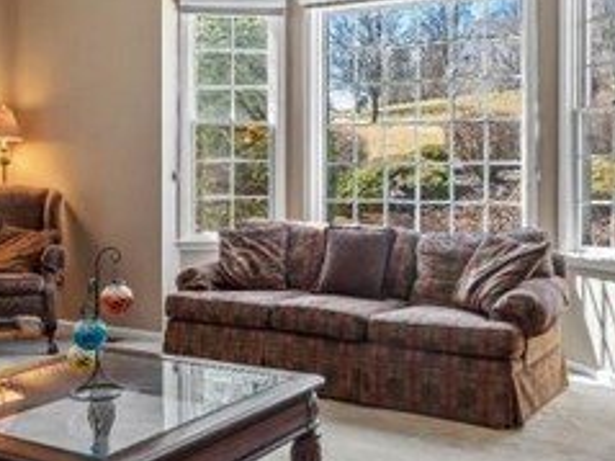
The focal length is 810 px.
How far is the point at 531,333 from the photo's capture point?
368cm

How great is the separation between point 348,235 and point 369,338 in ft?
2.84

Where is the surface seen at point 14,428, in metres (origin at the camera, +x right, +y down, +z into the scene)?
(-0.79, 0.53, 2.23)

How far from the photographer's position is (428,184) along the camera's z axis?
5090 mm

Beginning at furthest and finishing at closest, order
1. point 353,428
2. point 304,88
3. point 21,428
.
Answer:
1. point 304,88
2. point 353,428
3. point 21,428

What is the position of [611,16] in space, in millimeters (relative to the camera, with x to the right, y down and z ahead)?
(1646, -1160, 4350)

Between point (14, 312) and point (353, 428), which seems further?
point (14, 312)

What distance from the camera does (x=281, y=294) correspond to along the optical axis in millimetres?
4528

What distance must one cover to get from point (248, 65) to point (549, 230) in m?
2.31

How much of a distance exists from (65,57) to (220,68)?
1168 mm

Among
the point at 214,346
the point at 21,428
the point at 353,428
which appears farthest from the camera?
the point at 214,346

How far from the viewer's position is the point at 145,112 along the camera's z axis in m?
5.49

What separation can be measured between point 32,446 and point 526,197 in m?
3.43

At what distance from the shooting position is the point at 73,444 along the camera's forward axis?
209 cm

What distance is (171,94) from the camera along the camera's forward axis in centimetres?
549

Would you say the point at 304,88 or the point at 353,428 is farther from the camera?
the point at 304,88

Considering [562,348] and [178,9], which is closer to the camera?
[562,348]

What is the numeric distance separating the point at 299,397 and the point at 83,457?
812 mm

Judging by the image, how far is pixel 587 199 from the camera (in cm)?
454

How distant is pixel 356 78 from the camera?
5329 mm

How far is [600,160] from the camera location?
4.44 metres

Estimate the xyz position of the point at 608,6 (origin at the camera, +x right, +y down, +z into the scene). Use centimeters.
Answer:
(164, -122, 437)

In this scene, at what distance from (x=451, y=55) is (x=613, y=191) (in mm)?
1315
